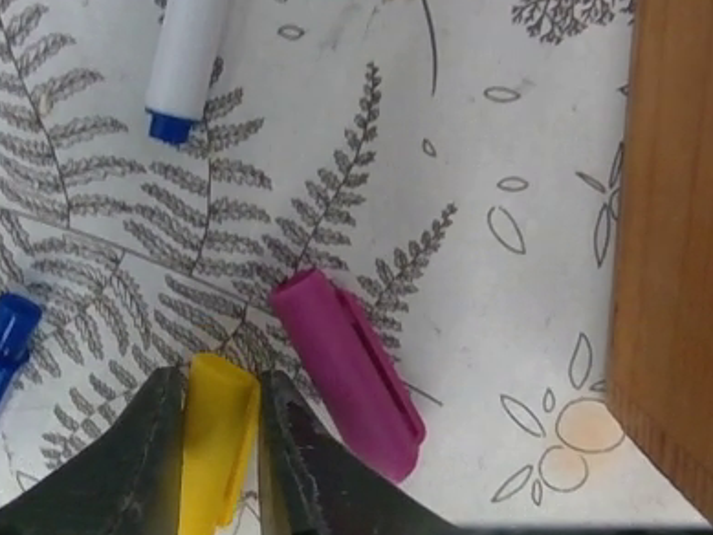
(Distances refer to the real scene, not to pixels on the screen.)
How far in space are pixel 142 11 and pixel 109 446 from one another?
7.7 centimetres

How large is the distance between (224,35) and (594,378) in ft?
0.299

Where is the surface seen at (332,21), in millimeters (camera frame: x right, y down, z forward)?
(-5, -42, 137)

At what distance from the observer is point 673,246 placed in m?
0.126

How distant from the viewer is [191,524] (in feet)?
0.477

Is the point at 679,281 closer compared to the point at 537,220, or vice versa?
the point at 679,281

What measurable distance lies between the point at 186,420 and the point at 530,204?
72mm

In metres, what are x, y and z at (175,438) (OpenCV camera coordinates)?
(-0.026, 0.024, 0.110)

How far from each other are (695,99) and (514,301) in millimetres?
46

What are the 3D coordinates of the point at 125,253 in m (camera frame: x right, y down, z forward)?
(-0.043, -0.003, 0.144)

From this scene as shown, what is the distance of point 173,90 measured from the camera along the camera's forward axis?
0.130 meters

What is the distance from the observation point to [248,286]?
147 mm

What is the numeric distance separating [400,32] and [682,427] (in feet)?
0.249

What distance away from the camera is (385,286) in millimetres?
148

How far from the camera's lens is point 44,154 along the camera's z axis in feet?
0.457

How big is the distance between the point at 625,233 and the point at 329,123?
5.4 centimetres

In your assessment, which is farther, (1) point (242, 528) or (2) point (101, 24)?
(1) point (242, 528)

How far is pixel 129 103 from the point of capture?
0.453 ft

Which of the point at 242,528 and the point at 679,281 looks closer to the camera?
the point at 679,281

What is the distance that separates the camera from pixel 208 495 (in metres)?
0.146

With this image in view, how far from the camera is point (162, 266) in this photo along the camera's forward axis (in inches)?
5.71
